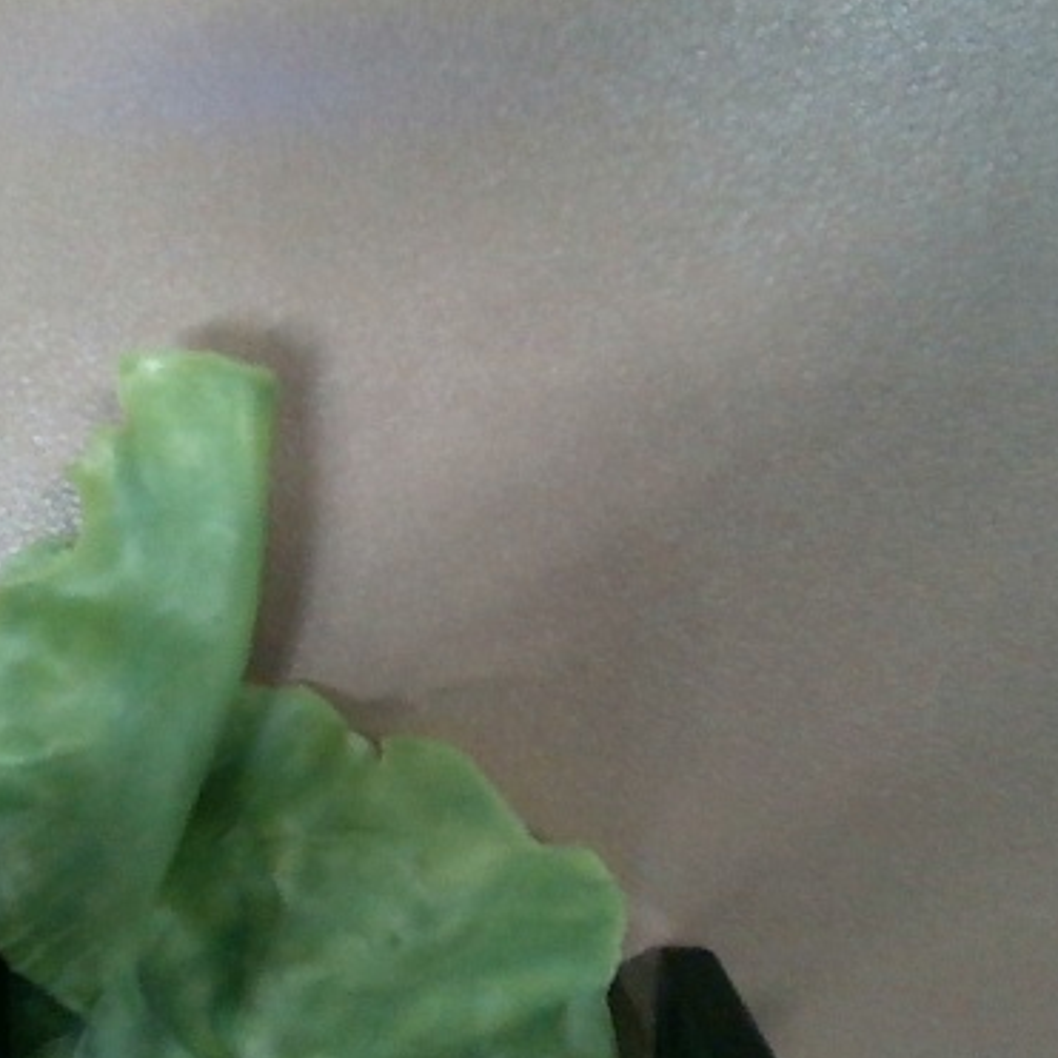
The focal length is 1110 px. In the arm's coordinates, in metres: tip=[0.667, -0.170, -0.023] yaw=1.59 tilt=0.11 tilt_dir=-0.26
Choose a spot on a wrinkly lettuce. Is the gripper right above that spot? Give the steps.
Wrinkly lettuce: pixel (309, 1008)
Spot straight below the gripper: (333, 1003)
Error right in the image ~ 0.000 m
Error up in the image ~ 0.016 m
Image right, in the arm's axes = (cos(yaw), sin(yaw)) = (cos(1.59), sin(1.59)) = (-0.019, 1.000)
Image up, in the arm's axes = (-sin(yaw), cos(yaw)) = (-1.000, -0.019)
Move = error right * image right + error up * image up = 0.000 * (-0.019, 1.000) + 0.016 * (-1.000, -0.019) = (-0.016, 0.000) m
New position = tip + move = (0.667, -0.170) + (-0.016, 0.000) = (0.651, -0.170) m
Distance to move = sqrt((-0.016)**2 + 0.000**2) = 0.016 m
Lined up (within 0.02 m)? 0.016 < 0.02, so yes
